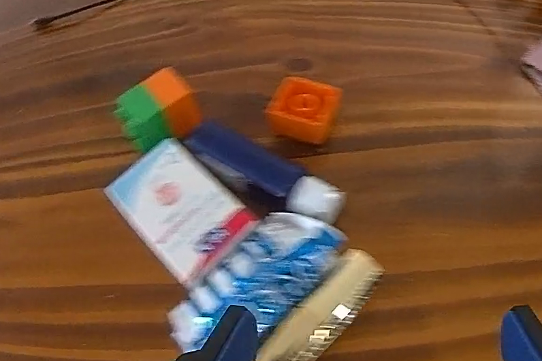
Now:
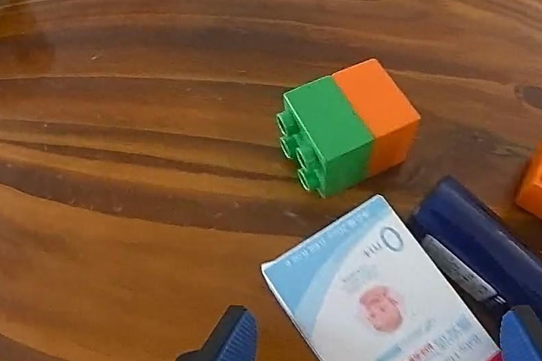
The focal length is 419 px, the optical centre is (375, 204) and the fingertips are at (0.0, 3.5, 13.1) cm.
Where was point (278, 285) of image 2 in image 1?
[115, 194]
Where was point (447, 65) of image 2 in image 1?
[236, 61]
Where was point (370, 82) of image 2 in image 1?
[163, 79]
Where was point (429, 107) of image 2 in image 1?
[221, 90]
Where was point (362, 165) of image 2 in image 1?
[162, 126]
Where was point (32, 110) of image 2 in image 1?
out of view
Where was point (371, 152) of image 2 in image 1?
[166, 117]
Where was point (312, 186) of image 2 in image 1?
[143, 149]
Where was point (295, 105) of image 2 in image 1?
[124, 104]
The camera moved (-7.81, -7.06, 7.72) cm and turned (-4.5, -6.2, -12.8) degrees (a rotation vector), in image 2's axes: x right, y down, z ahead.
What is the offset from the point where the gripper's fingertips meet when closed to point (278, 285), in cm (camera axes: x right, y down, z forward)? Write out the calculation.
Match in image 1: (115, 194)
Lens distortion: too large to triangulate
Depth ≈ 11.9 cm
Right of the camera = (x - centre x) · depth / focal length = (278 - 375) · 11.9 / 419 = -2.8 cm
Down from the camera = (y - centre y) · depth / focal length = (285 - 204) · 11.9 / 419 = 2.3 cm
From the fingertips = (right, down, depth) - fingertips = (-2.8, 2.3, 11.9) - (0.0, 3.5, 13.1) = (-2.8, -1.2, -1.2) cm
Would closing now pinch that exact spot? maybe
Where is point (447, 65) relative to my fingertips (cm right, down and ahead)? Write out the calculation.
Match in image 1: (236, 61)
Lens distortion: too large to triangulate
Depth ≈ 19.4 cm
Right of the camera ≈ 3.5 cm
Down from the camera ≈ -6.7 cm
From the fingertips = (right, down, depth) - fingertips = (3.5, -6.7, 19.4) - (0.0, 3.5, 13.1) = (3.5, -10.2, 6.3) cm
Would closing now pinch that exact spot? no
